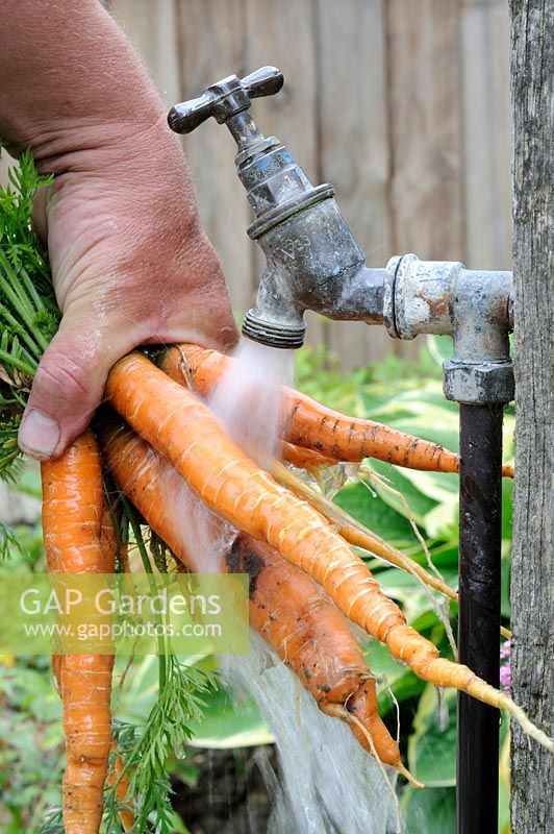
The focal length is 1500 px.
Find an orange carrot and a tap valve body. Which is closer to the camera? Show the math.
Orange carrot: pixel (269, 596), depth ~ 68.1 cm
Tap valve body: pixel (286, 223), depth ~ 61.8 cm
Depths: 61.8 < 68.1
Closer to the camera: tap valve body
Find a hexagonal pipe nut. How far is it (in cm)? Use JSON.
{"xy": [478, 382], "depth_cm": 60.3}
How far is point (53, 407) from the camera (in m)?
0.688
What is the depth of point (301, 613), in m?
0.671
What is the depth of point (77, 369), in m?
0.685
